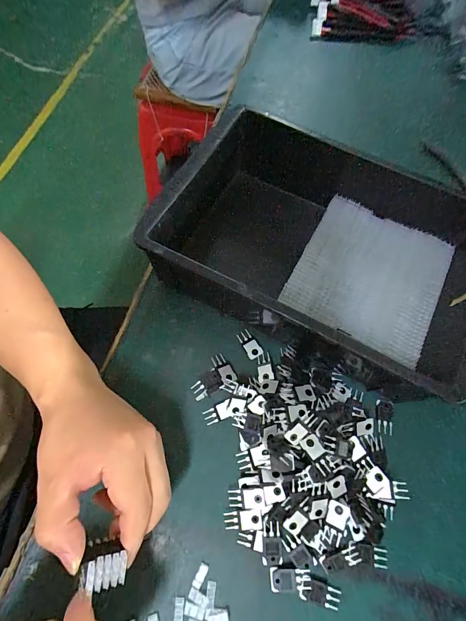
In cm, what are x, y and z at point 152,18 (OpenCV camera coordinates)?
(-18.6, -66.9, 71.4)

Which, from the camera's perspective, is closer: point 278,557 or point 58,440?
point 58,440

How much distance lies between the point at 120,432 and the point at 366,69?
741 millimetres

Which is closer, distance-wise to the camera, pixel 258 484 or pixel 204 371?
pixel 258 484

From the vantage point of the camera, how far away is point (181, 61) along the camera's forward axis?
0.714 m

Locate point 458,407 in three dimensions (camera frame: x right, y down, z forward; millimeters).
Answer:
(220, 95, 300)

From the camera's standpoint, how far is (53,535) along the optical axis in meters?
0.185

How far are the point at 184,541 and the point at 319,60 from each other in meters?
0.770

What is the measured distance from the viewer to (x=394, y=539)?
10.04 inches

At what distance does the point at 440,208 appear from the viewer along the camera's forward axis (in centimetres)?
32.1

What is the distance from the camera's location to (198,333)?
0.319 metres

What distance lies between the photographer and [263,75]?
0.583 metres

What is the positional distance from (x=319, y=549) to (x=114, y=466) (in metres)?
0.178

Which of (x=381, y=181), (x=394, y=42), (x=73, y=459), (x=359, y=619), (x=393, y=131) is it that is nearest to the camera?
(x=73, y=459)

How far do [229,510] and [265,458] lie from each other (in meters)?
0.052

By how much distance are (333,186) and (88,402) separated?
1.072 ft

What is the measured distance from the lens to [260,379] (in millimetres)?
294

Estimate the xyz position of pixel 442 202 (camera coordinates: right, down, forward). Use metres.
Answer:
(0.214, -0.109, 0.317)

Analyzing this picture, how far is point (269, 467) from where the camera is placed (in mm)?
258

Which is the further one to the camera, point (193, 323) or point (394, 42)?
point (394, 42)

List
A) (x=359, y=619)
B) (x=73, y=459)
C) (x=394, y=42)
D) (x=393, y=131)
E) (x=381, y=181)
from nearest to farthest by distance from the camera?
(x=73, y=459)
(x=359, y=619)
(x=381, y=181)
(x=394, y=42)
(x=393, y=131)

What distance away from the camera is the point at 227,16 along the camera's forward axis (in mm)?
743

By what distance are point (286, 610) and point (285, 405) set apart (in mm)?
154
